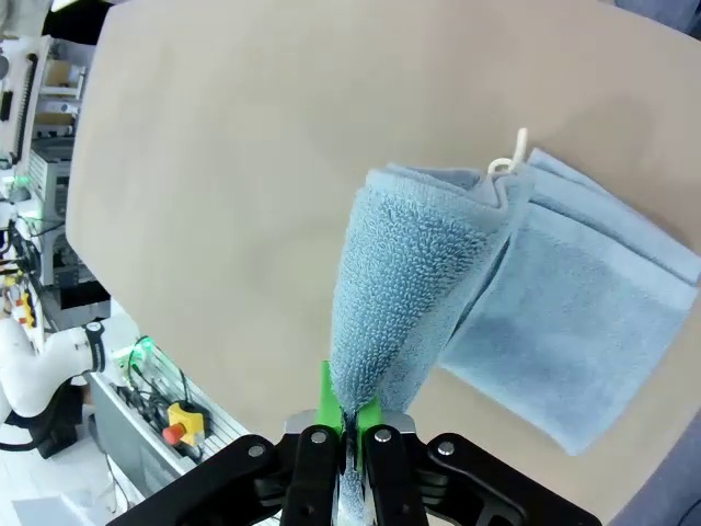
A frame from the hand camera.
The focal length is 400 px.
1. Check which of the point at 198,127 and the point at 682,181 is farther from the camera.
point at 198,127
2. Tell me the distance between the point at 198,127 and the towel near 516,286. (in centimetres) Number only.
44.8
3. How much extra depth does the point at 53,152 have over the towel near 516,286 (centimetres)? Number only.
123.5
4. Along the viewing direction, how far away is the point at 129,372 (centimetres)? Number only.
86.1
